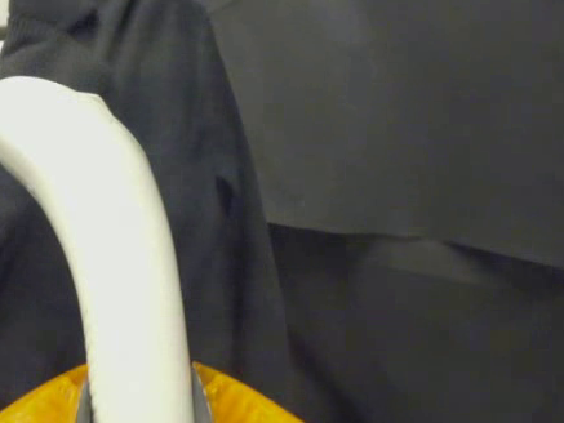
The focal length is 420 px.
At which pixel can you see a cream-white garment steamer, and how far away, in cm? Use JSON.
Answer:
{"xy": [114, 272], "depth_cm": 10.4}

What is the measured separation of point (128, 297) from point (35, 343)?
0.152m

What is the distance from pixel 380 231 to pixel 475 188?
0.139 m

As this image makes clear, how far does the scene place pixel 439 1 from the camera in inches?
15.09

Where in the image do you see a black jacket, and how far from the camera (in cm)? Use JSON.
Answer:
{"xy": [174, 128], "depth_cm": 24.8}

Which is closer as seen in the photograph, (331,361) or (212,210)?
(212,210)

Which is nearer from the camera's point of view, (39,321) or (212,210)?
(39,321)

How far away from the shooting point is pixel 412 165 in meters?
0.456

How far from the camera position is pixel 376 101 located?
0.474m

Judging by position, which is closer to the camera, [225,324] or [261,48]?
[225,324]

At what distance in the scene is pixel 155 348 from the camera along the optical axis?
10.3cm

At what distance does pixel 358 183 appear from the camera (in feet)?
1.665

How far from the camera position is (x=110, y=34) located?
0.219 m

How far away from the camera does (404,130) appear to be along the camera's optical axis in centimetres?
45.5

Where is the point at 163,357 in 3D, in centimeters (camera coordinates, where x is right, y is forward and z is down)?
(-3.0, 10.3, 4.6)

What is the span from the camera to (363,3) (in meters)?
0.453

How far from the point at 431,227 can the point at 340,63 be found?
251 millimetres

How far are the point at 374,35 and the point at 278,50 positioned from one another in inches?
6.65

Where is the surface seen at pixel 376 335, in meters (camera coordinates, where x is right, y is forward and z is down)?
(0.138, 0.535, 0.189)
